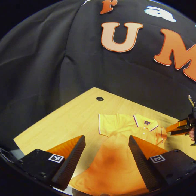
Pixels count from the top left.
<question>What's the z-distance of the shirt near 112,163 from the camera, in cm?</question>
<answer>About 24.7 centimetres</answer>
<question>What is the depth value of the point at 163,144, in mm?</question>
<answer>About 299 millimetres</answer>
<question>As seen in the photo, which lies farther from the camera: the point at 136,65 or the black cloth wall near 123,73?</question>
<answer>The black cloth wall near 123,73</answer>
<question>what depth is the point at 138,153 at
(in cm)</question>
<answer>About 8.4 centimetres</answer>
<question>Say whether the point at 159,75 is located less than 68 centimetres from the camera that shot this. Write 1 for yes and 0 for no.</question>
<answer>1</answer>
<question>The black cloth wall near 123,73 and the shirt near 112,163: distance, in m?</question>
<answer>About 0.610 metres</answer>
